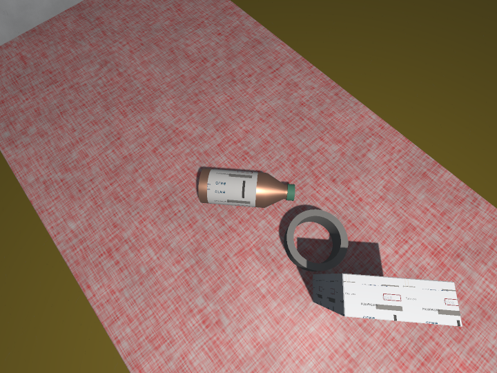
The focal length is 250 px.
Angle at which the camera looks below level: 70 deg
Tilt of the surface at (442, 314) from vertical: 90 deg
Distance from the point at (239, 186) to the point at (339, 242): 0.188 meters
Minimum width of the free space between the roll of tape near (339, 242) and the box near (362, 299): 0.005 meters
